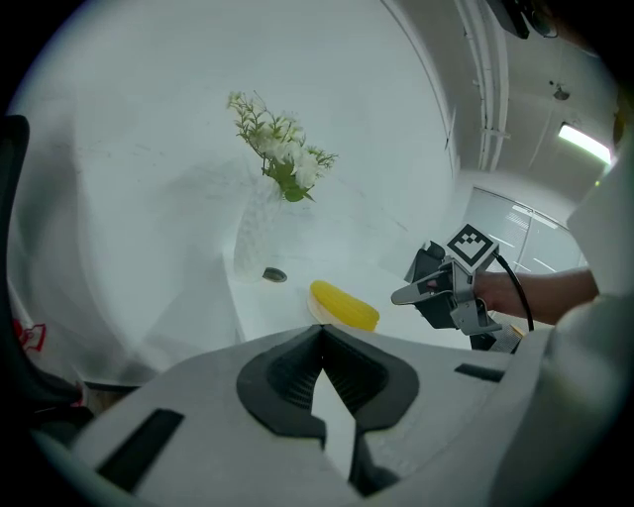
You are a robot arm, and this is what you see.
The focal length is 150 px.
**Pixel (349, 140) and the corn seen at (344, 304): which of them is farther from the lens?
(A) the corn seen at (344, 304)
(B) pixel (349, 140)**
(B) pixel (349, 140)

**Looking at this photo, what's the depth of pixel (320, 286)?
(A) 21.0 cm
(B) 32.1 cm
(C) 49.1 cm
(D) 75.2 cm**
(B) 32.1 cm

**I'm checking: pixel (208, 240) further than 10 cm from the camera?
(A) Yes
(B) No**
(A) Yes

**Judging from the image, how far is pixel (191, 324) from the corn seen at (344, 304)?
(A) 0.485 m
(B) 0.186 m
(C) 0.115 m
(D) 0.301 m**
(A) 0.485 m

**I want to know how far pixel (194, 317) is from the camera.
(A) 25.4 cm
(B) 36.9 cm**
(B) 36.9 cm

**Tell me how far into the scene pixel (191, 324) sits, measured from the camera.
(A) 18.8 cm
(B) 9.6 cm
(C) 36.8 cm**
(C) 36.8 cm

